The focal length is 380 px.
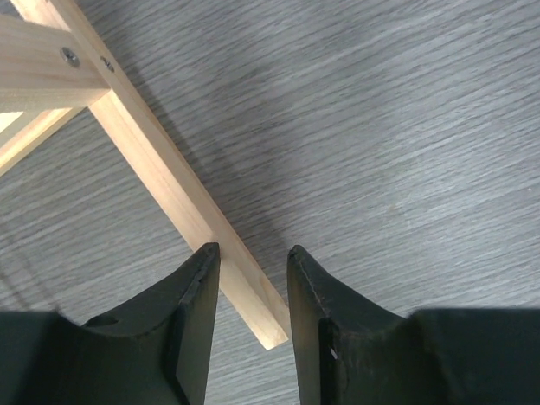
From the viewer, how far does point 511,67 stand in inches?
5.86

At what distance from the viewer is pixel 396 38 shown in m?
0.148

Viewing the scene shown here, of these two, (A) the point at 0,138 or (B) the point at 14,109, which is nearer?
(B) the point at 14,109

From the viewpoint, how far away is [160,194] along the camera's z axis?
145 millimetres

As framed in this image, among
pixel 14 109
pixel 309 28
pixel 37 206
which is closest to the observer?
pixel 14 109

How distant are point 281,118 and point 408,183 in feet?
0.201

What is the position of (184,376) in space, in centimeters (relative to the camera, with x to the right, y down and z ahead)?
(-1.8, 3.6, 7.7)

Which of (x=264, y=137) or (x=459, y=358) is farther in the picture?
(x=264, y=137)

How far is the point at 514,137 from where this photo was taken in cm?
15.6

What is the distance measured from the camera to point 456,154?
0.522 feet

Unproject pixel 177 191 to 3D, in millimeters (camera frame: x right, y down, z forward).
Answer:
(-36, -4, 145)

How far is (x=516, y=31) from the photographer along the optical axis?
145 mm

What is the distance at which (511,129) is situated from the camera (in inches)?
6.11

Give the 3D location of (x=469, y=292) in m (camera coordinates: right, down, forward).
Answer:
(0.093, 0.042, 0.176)

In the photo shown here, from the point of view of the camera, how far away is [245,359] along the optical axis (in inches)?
7.60

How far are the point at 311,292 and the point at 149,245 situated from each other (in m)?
0.110

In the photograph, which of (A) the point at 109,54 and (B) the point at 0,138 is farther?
(A) the point at 109,54

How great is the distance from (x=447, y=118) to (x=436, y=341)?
143 mm

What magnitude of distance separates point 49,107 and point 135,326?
0.083 meters

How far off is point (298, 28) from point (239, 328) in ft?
0.463

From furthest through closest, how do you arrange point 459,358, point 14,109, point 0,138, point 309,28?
point 309,28 > point 0,138 > point 14,109 > point 459,358

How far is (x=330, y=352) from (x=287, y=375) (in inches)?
5.85

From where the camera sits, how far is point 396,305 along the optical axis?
18.0 centimetres
